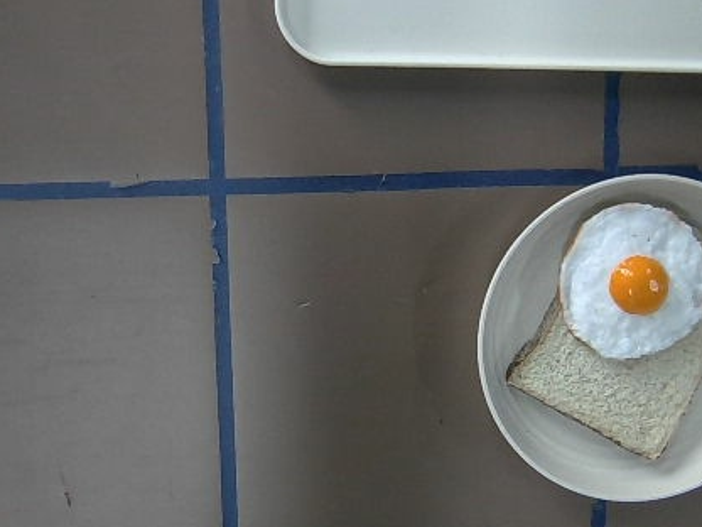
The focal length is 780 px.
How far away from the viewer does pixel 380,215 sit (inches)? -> Approx. 19.1 in
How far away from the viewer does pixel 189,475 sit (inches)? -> Approx. 19.3 in
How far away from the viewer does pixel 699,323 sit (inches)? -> Approx. 19.2 in
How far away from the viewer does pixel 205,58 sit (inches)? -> Approx. 18.5 in
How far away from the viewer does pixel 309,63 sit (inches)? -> Approx. 18.7 in
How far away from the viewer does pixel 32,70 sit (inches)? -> Approx. 18.2 in
